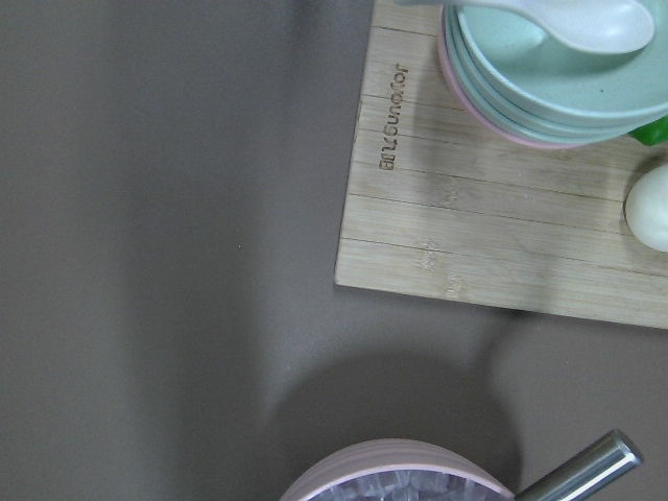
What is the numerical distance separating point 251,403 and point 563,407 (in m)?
0.24

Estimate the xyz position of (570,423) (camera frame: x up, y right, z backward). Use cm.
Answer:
(-13.3, 17.9, -36.8)

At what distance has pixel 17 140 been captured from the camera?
337 millimetres

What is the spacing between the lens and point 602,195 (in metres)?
0.34

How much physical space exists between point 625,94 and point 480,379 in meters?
0.21

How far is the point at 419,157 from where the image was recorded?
0.33 meters

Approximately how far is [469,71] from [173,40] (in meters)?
0.21

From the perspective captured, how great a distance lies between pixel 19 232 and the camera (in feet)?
1.12

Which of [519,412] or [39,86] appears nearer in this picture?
[39,86]

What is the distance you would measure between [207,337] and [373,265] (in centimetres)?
13.2

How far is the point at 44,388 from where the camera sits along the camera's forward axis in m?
0.35

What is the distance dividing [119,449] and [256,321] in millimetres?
141

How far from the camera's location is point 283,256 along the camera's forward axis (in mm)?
349

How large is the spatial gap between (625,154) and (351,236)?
7.86 inches

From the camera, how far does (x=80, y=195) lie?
1.120 ft

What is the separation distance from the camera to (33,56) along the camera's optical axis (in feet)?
1.09

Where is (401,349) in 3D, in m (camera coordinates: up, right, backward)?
(-0.074, 0.049, -0.358)

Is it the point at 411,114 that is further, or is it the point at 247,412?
the point at 247,412

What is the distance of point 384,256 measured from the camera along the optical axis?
338mm

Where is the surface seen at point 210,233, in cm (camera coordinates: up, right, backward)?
(1.1, -9.0, -34.6)

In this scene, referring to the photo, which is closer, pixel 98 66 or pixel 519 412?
pixel 98 66
